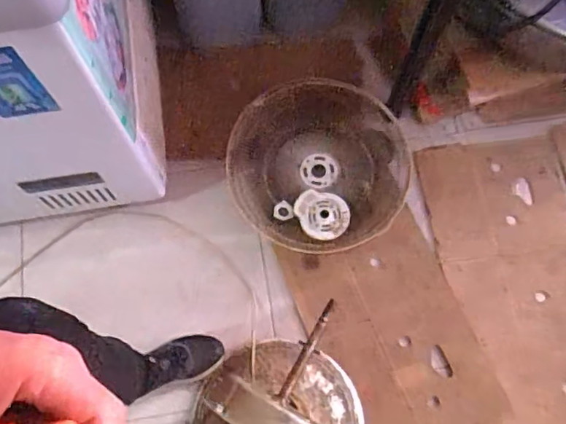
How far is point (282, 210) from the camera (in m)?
1.37
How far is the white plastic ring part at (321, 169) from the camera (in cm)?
138.2
